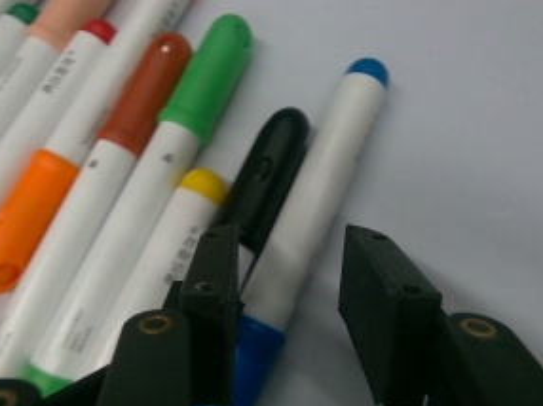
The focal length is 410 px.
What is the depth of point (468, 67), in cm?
14.0
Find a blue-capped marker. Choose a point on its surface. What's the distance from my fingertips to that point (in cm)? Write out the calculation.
Where the fingertips would meet: at (283, 251), depth ≈ 11.2 cm
Blue-capped marker: at (314, 202), depth ≈ 12.1 cm
Ahead = object depth - fingertip depth = 12.1 - 11.2 = 0.9 cm
Right of the fingertips ≈ 1.0 cm
Down from the fingertips ≈ -1.4 cm
Distance = √(ahead² + right² + down²) = √(0.9² + 1.0² + (-1.4)²) = 1.9 cm
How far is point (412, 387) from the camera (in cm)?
7.2
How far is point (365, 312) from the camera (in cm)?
8.2
